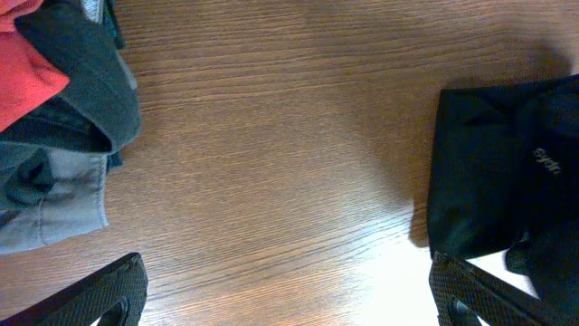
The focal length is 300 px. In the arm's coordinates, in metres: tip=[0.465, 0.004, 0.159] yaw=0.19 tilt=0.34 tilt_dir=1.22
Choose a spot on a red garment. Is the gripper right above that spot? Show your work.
Red garment: pixel (33, 81)
Going straight down, the gripper lands at: (255, 169)
Offset right in the image: about -0.106 m
Offset up in the image: about 0.063 m
Image right, in the arm's axes = (cos(yaw), sin(yaw)) = (cos(0.19), sin(0.19)) = (0.982, 0.189)
Image up, in the arm's axes = (-sin(yaw), cos(yaw)) = (-0.189, 0.982)
Move = offset right * image right + offset up * image up = -0.106 * (0.982, 0.189) + 0.063 * (-0.189, 0.982) = (-0.116, 0.042) m
New position = tip + move = (0.465, 0.004) + (-0.116, 0.042) = (0.349, 0.046) m
Distance to move = sqrt((-0.116)^2 + 0.042^2) = 0.123 m
Lined up (within 0.02 m)? 0.123 >= 0.02, so no
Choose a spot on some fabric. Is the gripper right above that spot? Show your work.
Fabric: pixel (67, 215)
Going straight down, the gripper lands at: (255, 169)
Offset right in the image: about -0.121 m
Offset up in the image: about -0.014 m
Image right, in the arm's axes = (cos(yaw), sin(yaw)) = (cos(0.19), sin(0.19)) = (0.982, 0.189)
Image up, in the arm's axes = (-sin(yaw), cos(yaw)) = (-0.189, 0.982)
Move = offset right * image right + offset up * image up = -0.121 * (0.982, 0.189) + (-0.014) * (-0.189, 0.982) = (-0.116, -0.037) m
New position = tip + move = (0.465, 0.004) + (-0.116, -0.037) = (0.349, -0.033) m
Distance to move = sqrt((-0.116)^2 + (-0.037)^2) = 0.122 m
Lined up (within 0.02 m)? 0.122 >= 0.02, so no
